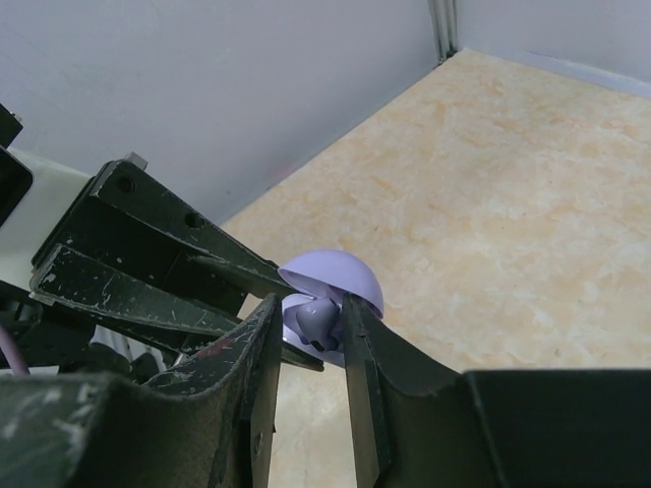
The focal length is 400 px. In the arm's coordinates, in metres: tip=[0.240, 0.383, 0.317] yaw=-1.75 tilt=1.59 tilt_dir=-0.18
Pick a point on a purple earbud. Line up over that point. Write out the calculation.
Purple earbud: pixel (315, 320)
Where the gripper would land: (420, 472)
Error right in the image ≈ -0.002 m
Error up in the image ≈ -0.005 m (measured in the arm's xy plane; from this camera angle, the point appears above the landing spot)
Image right, in the arm's axes = (cos(yaw), sin(yaw)) = (cos(-1.75), sin(-1.75)) = (-0.178, -0.984)
Image up, in the arm's axes = (-sin(yaw), cos(yaw)) = (0.984, -0.178)
Move = error right × image right + error up × image up = -0.002 × (-0.178, -0.984) + (-0.005) × (0.984, -0.178) = (-0.005, 0.003) m
Goal = tip + move = (0.240, 0.383) + (-0.005, 0.003) = (0.235, 0.386) m
Length of the move = √((-0.005)² + 0.003²) = 0.006 m
Lined up before moving (within 0.02 m)? 0.006 < 0.02, so yes
